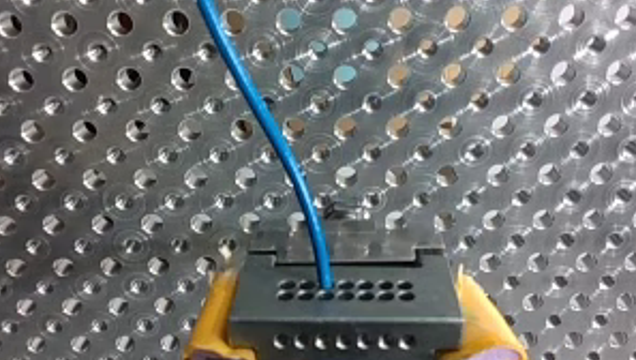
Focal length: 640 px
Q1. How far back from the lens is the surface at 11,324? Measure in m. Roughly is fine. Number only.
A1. 0.29

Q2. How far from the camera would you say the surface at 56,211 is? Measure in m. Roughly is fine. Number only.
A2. 0.27

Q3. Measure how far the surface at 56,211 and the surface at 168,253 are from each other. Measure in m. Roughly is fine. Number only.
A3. 0.05

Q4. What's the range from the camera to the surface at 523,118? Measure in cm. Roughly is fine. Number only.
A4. 24

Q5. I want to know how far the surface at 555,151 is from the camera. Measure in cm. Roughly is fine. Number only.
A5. 25

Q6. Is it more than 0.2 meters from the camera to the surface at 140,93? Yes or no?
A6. Yes.

